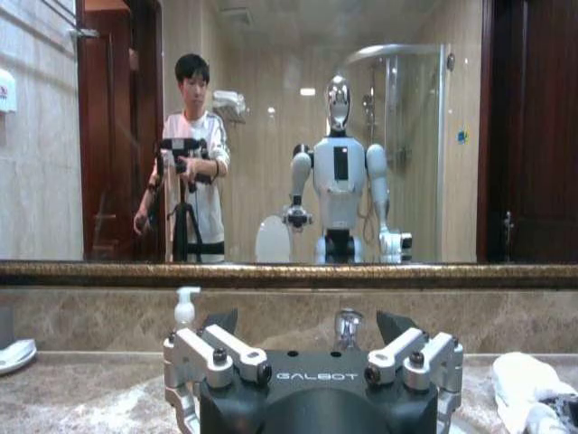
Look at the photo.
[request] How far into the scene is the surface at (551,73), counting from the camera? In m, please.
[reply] about 1.55 metres
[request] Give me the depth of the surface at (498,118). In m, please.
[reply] about 1.86 metres
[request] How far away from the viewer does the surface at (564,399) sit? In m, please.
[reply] about 0.49 metres
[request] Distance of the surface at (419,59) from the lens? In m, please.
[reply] about 2.49 metres
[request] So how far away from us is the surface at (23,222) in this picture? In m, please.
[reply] about 1.09 metres
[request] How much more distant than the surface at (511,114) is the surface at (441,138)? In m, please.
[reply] about 0.62 metres
